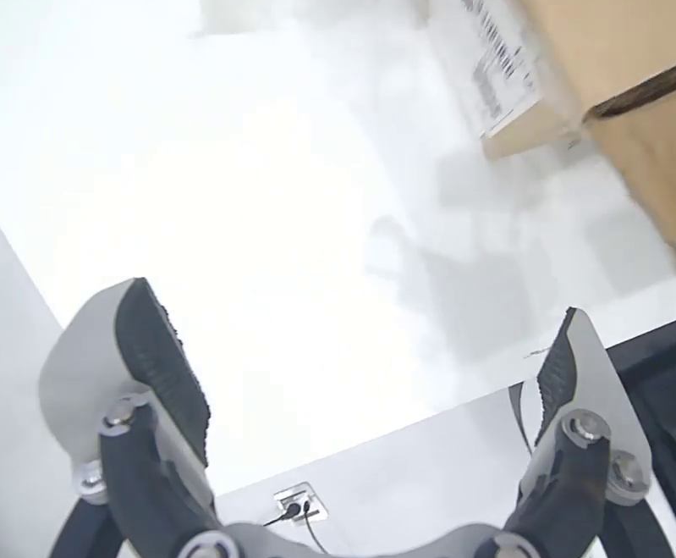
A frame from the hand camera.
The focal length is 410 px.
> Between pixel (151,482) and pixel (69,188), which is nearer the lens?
pixel (151,482)
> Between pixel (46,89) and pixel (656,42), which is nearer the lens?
pixel (656,42)
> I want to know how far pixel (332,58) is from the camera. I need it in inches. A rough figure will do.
11
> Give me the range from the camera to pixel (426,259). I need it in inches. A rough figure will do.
12
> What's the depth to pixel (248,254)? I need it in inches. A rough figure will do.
12
